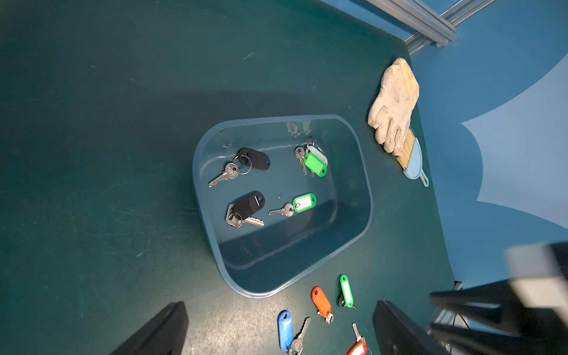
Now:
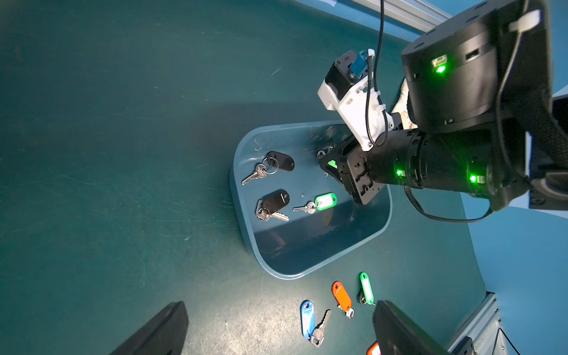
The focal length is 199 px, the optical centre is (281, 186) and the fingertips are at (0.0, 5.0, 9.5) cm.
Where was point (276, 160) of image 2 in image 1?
[248, 158]
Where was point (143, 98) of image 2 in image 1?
[74, 80]
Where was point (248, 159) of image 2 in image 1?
[215, 157]
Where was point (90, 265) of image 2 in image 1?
[0, 299]
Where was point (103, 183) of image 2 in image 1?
[17, 191]
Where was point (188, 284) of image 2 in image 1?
[143, 308]
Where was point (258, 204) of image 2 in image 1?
[229, 209]
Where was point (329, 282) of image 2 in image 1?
[308, 289]
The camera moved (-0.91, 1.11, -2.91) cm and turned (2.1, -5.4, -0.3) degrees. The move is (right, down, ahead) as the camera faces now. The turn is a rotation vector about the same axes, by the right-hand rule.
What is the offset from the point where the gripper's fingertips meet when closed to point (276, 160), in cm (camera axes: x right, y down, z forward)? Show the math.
In image 1: (248, 158)
Lens distortion: small
Without the rotation = (248, 158) rotated by (-2.1, 5.4, 0.3) degrees = (267, 166)
Disparity in x = 267 - 276 = -9 px, too small to triangulate
Depth by eye ≈ 29.2 cm
Right of the camera ≈ -0.8 cm
Down from the camera ≈ -3.6 cm
Offset = (right, down, depth) - fingertips = (-0.8, -3.6, 29.2) - (0.0, 5.0, 9.5) = (-0.8, -8.6, 19.7) cm
Would closing now pinch that exact spot? no
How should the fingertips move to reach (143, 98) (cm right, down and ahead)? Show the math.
In image 1: (74, 80)
Lens distortion: small
Without the rotation = (74, 80) rotated by (-2.1, 5.4, 0.3) degrees = (113, 97)
Disparity in x = 113 - 143 = -30 px
Pixels from centre = 113 - 281 = -168 px
Depth = (focal length · move right - pixels from centre · move ahead) / disparity = (199 · (-0.91) - (-168) · (-2.91)) / (-30) = (-181.09 - 488.88) / (-30) = -669.97 / (-30) = 22.3 cm
Right of the camera ≈ -15.5 cm
Down from the camera ≈ -9.3 cm
Offset = (right, down, depth) - fingertips = (-15.5, -9.3, 22.3) - (0.0, 5.0, 9.5) = (-15.5, -14.3, 12.8) cm
Would closing now pinch that exact spot? no
